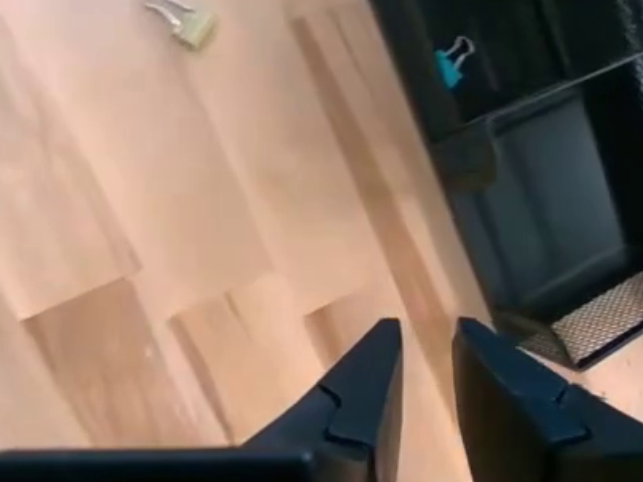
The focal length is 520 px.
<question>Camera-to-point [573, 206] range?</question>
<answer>About 24.0 cm.</answer>
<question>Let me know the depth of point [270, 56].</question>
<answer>About 20.9 cm.</answer>
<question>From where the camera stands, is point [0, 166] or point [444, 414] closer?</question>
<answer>Point [0, 166].</answer>
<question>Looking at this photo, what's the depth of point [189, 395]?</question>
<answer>About 20.8 cm.</answer>
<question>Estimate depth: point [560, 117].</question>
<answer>About 23.6 cm.</answer>
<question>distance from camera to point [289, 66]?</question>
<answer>About 21.1 cm.</answer>
